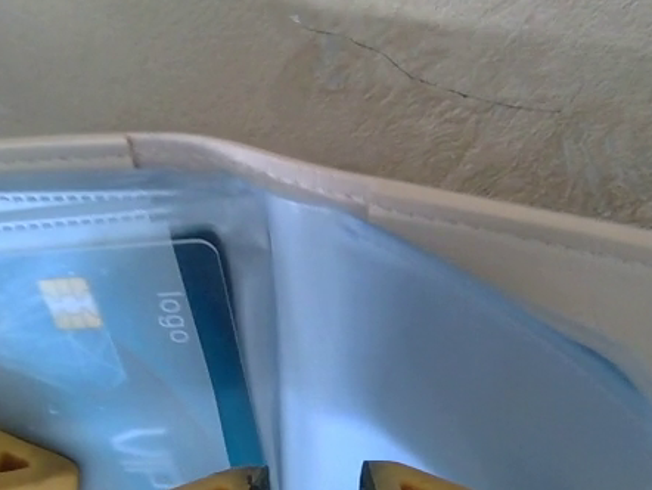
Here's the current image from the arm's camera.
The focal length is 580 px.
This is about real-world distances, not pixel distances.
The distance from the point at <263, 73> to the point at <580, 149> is 7 cm.
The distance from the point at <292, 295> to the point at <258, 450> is 4 cm.
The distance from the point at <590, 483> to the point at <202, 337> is 7 cm.
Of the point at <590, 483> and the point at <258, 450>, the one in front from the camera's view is the point at <590, 483>.
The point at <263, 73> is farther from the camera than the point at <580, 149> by 3 cm.
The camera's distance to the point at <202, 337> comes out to 10 cm.
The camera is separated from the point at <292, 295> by 10 cm.
